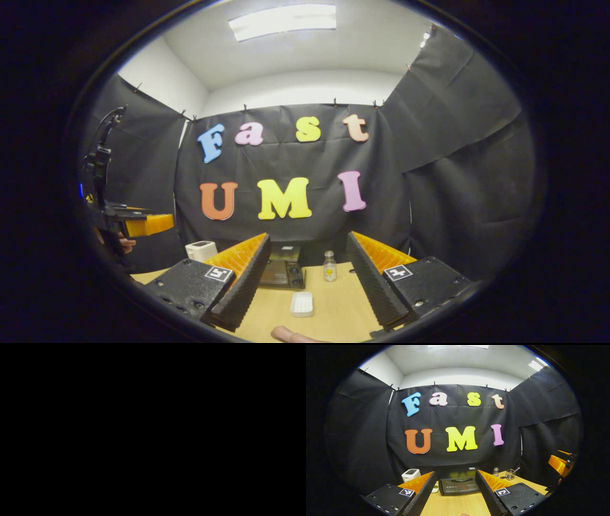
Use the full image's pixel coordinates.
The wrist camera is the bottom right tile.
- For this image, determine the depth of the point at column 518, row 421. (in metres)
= 0.959
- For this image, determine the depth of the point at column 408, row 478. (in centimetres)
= 45.1
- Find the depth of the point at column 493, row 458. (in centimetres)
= 85.6
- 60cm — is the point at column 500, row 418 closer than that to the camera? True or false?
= false
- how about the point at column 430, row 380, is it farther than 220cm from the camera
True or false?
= false
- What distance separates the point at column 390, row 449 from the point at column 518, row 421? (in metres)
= 1.661
